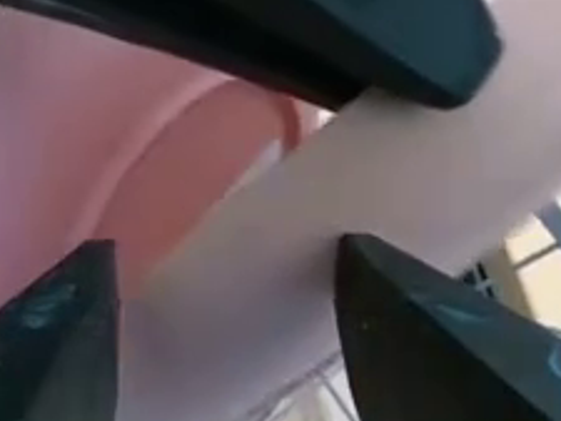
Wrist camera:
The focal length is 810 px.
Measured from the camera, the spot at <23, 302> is 83 millimetres away.
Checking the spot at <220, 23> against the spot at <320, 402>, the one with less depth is the spot at <220, 23>.
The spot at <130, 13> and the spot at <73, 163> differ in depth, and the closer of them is the spot at <130, 13>.
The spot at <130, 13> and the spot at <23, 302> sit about 41 millimetres from each other.
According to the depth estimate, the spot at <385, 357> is 93 millimetres from the camera.
